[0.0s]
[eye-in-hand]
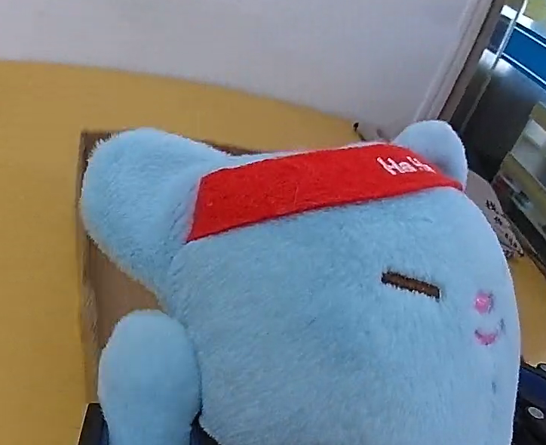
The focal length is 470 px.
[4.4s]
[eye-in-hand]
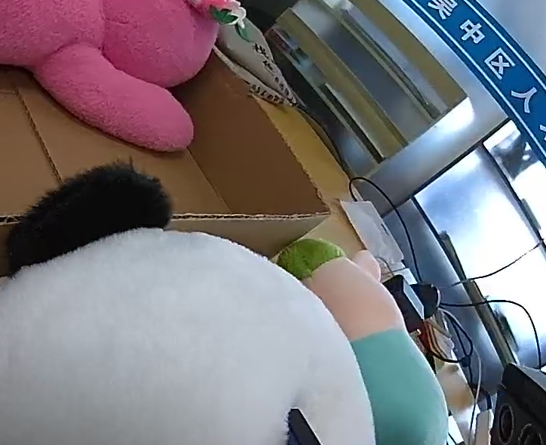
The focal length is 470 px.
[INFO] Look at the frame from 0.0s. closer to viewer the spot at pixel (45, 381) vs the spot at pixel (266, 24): the spot at pixel (45, 381)
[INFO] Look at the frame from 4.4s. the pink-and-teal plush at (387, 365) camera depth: 27.6 centimetres
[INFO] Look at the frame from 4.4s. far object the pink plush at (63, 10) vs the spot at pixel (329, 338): the pink plush at (63, 10)
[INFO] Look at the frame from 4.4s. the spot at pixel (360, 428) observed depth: 12.7 centimetres
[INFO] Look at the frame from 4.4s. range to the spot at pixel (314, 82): 97.4 centimetres
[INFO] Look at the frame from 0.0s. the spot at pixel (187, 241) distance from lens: 10.4 centimetres
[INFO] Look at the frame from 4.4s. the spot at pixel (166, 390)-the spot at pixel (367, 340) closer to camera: the spot at pixel (166, 390)
